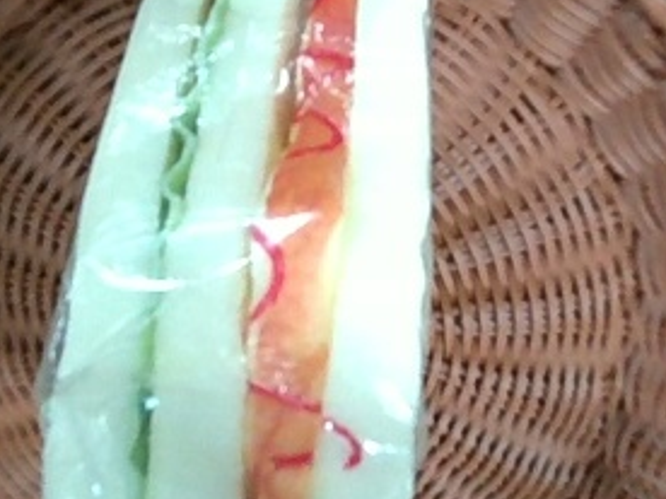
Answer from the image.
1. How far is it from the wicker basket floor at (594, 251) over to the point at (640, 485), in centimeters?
Looks like 6.9 cm.
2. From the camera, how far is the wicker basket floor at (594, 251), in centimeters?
The wicker basket floor at (594, 251) sits about 26.5 cm away.
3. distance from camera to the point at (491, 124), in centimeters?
It's about 25.7 cm away.
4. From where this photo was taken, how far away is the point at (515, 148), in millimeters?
About 258 mm.
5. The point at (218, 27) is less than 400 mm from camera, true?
Yes.
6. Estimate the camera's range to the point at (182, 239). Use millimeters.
Roughly 135 mm.
